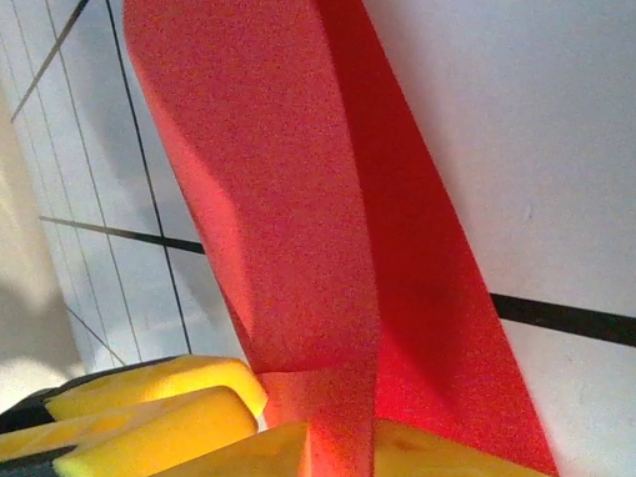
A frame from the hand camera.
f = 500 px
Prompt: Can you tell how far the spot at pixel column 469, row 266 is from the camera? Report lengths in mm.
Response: 76 millimetres

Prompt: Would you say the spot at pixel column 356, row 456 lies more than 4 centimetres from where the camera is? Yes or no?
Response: Yes

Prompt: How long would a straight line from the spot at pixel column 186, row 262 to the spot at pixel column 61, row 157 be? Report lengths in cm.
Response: 20.9 centimetres

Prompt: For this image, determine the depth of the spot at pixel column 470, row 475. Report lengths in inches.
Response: 2.6 inches

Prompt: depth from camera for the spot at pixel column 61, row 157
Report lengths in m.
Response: 0.340 metres

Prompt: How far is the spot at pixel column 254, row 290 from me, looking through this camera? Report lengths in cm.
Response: 13.2 centimetres

